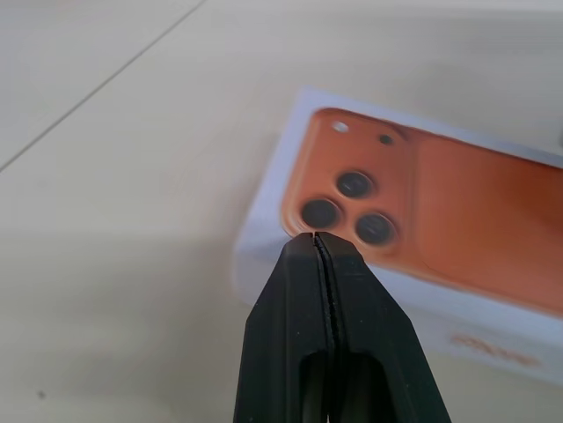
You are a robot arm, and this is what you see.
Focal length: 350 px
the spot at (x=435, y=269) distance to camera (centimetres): 10
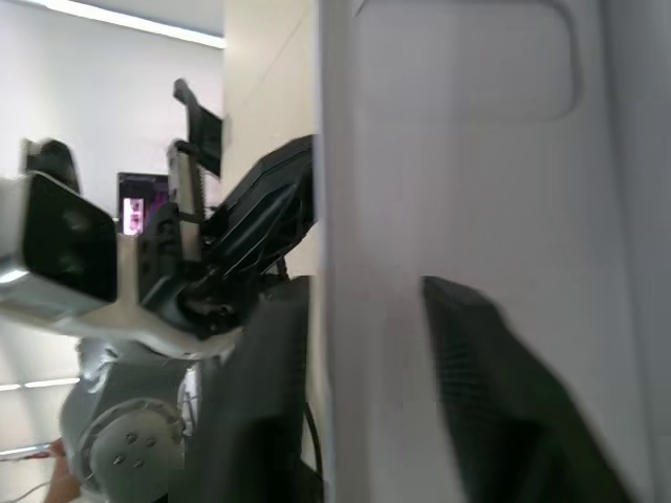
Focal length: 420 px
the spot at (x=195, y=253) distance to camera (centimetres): 16
